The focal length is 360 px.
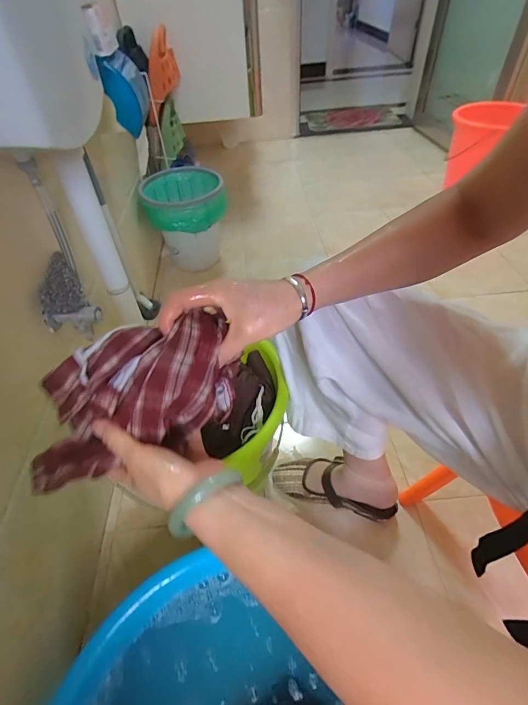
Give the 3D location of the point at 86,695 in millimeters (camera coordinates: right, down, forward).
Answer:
(-220, 424, 441)

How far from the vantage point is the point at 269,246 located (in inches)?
54.47

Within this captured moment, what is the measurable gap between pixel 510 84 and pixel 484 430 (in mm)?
1640

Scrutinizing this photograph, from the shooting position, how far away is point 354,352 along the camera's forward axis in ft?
1.493

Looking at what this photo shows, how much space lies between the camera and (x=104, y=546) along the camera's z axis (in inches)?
26.53

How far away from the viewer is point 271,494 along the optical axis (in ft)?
2.410

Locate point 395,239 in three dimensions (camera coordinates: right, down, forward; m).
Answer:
(0.131, -0.113, 0.356)

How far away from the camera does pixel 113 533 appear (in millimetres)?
697

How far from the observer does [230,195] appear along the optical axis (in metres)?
1.561

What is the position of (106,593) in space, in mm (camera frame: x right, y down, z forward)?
(-283, 434, 640)

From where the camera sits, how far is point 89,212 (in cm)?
65.5

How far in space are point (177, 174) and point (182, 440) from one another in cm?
108.7

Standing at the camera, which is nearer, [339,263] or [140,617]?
[339,263]

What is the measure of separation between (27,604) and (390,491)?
1.905 feet

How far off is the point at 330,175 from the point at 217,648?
1.814m

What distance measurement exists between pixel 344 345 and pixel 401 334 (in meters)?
0.073

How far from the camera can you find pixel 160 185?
46.12 inches

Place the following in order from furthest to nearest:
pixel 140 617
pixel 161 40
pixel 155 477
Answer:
pixel 161 40, pixel 140 617, pixel 155 477

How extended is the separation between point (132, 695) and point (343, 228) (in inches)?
57.81

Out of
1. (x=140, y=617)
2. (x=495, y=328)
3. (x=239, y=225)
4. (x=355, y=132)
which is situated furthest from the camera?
(x=355, y=132)

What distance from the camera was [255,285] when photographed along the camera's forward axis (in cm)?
33.2

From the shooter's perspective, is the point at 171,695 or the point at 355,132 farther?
the point at 355,132

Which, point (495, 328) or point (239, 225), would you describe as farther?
point (239, 225)
